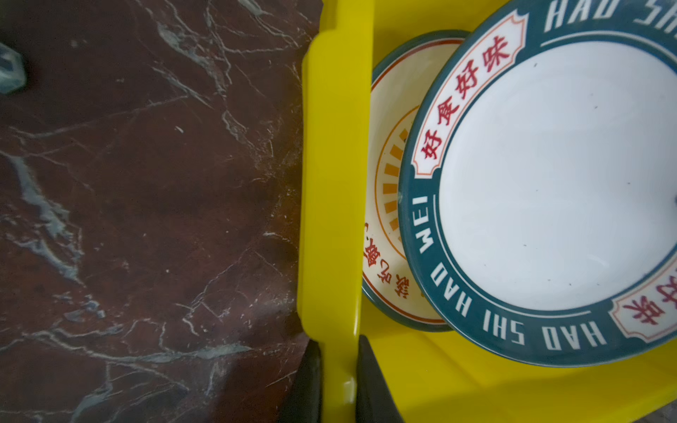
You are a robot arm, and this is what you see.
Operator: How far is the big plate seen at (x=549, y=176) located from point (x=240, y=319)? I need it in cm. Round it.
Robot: 21 cm
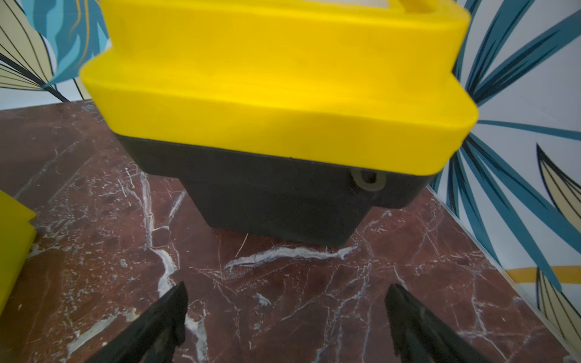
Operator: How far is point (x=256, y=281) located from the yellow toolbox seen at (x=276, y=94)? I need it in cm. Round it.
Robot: 16 cm
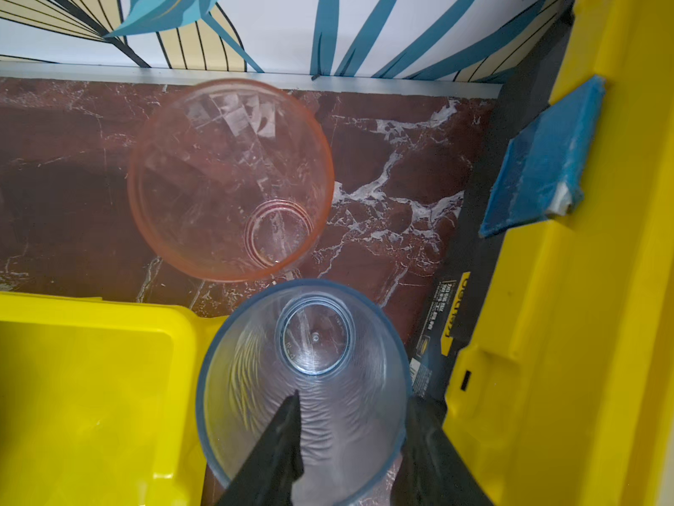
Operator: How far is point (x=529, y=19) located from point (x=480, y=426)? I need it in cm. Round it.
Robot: 31 cm
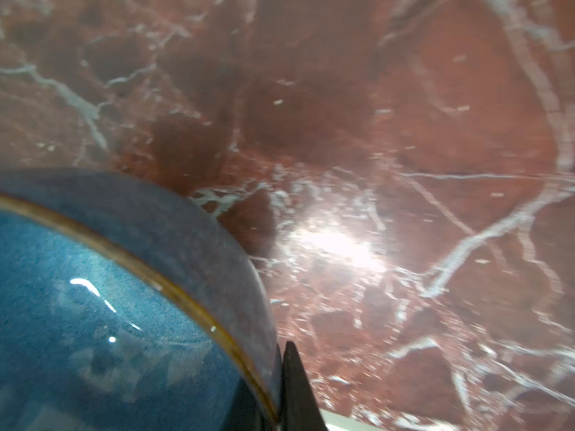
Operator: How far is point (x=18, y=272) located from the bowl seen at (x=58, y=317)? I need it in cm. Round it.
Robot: 3 cm
